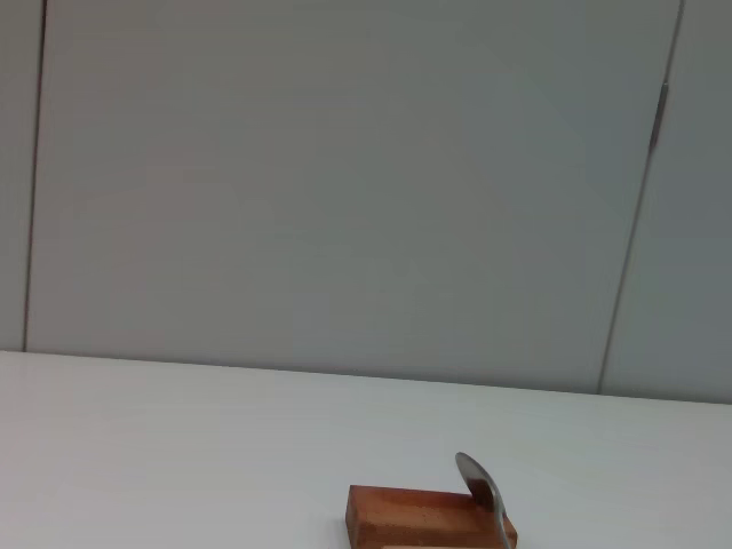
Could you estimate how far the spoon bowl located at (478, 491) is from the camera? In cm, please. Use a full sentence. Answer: The range from the camera to the spoon bowl located at (478, 491) is 27.2 cm.
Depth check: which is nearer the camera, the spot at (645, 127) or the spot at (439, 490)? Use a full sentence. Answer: Of the spot at (645, 127) and the spot at (439, 490), the lower depth value goes to the spot at (439, 490).
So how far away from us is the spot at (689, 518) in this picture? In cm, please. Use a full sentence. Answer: Seen from the camera, the spot at (689, 518) lies at a depth of 33.0 cm.
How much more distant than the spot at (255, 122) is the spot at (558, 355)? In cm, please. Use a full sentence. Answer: The distance from the camera to the spot at (558, 355) exceeds that to the spot at (255, 122) by 7.9 cm.
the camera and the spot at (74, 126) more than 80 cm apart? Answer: no
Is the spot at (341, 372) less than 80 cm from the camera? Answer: yes
